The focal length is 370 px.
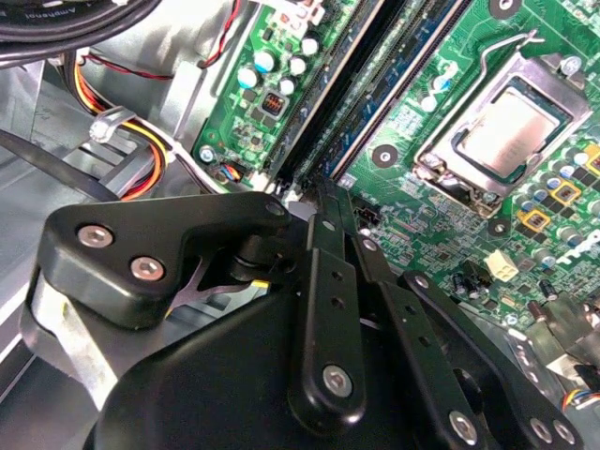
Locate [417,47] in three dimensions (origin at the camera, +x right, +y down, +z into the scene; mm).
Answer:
(44, -65, 137)

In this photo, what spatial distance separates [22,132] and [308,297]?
12.3 centimetres

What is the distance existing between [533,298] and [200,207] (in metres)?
0.212

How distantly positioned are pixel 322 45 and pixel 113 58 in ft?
0.331

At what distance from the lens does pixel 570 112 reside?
156 mm

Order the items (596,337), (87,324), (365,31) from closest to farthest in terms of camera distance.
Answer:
(87,324) → (365,31) → (596,337)

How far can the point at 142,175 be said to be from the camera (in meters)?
0.156

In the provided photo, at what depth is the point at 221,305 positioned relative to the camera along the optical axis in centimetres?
25.1

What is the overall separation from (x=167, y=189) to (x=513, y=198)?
0.180 meters

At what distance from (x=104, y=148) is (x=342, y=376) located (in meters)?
0.172

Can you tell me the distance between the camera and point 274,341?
75 mm

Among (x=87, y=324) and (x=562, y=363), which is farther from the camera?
(x=562, y=363)

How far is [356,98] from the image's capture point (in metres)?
0.161

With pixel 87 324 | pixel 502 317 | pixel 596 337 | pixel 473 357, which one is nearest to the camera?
pixel 87 324

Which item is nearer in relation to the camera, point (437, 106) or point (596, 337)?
point (437, 106)

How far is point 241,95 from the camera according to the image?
0.164 meters

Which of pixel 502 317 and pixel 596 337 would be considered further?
pixel 502 317

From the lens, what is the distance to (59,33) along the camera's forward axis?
0.335 ft

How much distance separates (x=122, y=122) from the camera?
5.84 inches

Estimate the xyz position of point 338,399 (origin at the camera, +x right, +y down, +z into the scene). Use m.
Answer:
(0.007, 0.030, 0.062)

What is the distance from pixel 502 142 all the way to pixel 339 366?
0.463ft

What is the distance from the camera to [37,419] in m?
0.155

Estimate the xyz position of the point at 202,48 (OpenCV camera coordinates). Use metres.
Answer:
(-0.044, -0.079, 0.167)
